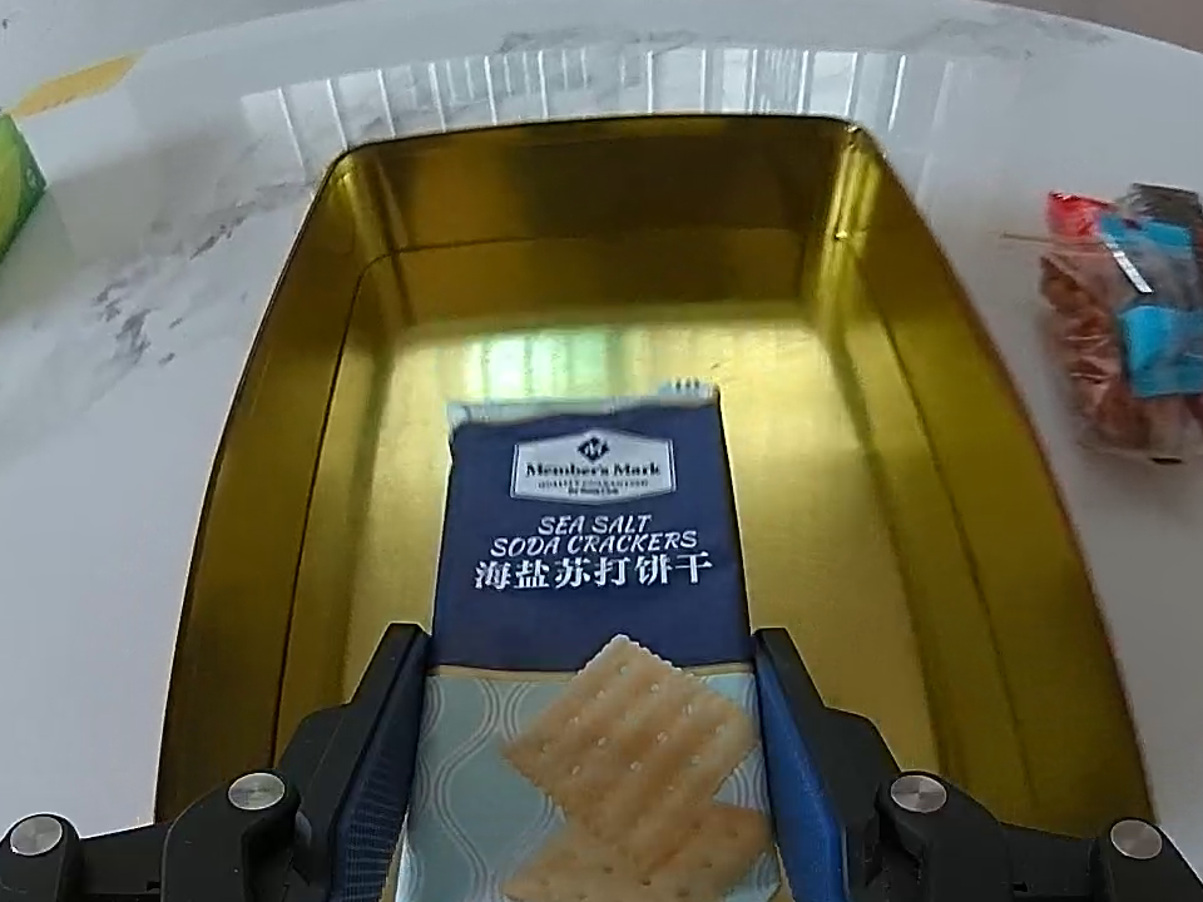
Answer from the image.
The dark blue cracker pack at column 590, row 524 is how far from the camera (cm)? 12.3 cm
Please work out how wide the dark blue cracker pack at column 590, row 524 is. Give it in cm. 4.8 cm
